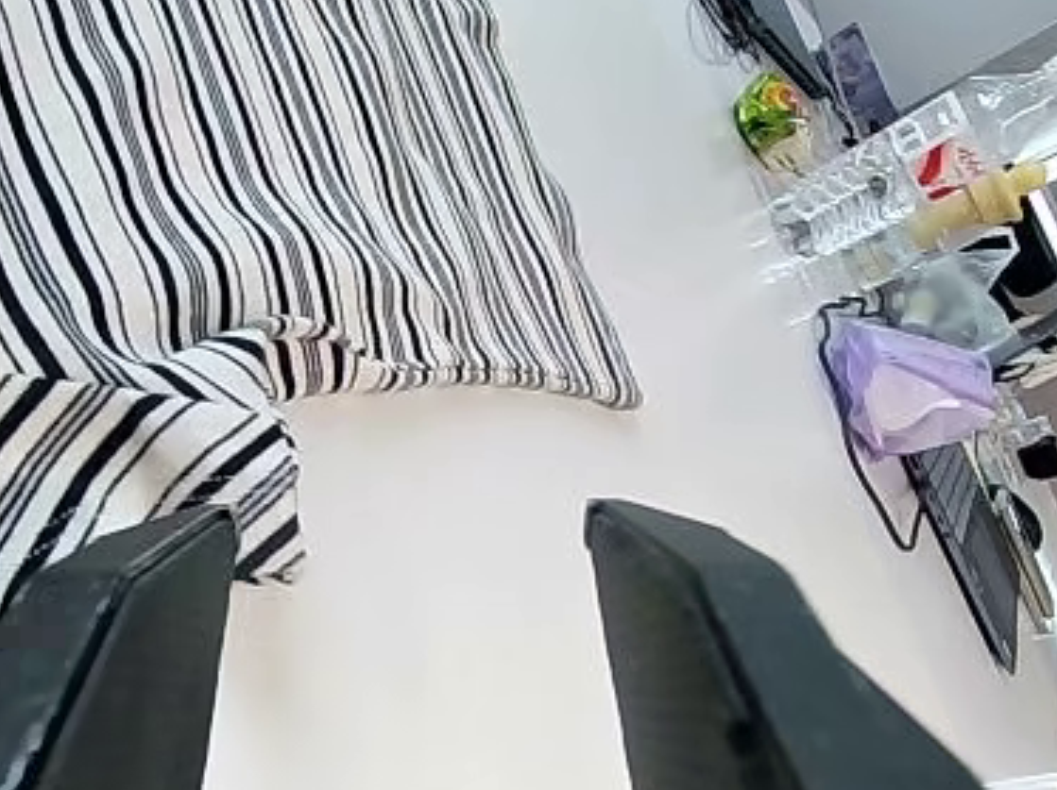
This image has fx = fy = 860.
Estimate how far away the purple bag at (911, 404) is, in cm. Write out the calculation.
Actual size ≈ 9.0 cm
Edges: (911, 335), (911, 451)
Size in pixels = 451 − 335 = 116 px
Depth = focal length × actual size / size in pixels = 860 × 9.0 / 116 = 66.7 cm
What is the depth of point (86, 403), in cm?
16.4
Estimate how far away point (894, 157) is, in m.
0.67
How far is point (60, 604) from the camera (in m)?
0.07
